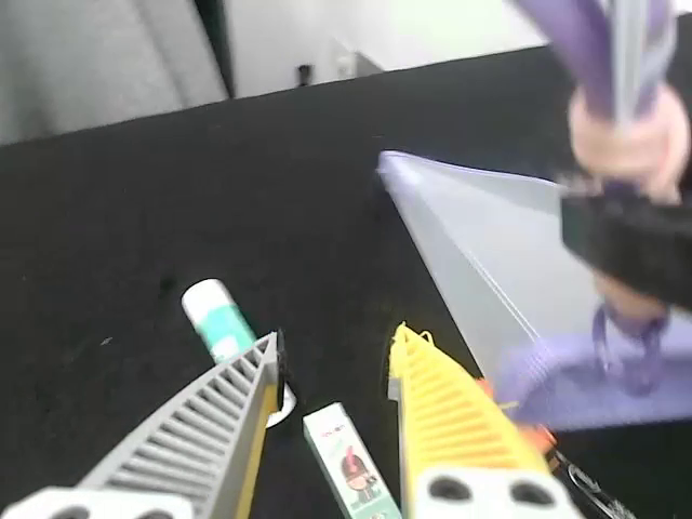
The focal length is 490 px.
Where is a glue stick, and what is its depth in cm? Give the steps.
Pixel: (215, 316)
Endpoints: (197, 331), (237, 307)
Size in pixels = sqrt((237 - 197)**2 + (331 - 307)**2) = 47 px
Actual size ~ 2.2 cm
Distance from the camera = focal length * actual size / size in pixels = 490 * 2.2 / 47 = 22.9 cm
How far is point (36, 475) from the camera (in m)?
0.203
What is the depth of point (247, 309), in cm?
26.7
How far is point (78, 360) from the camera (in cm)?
24.4
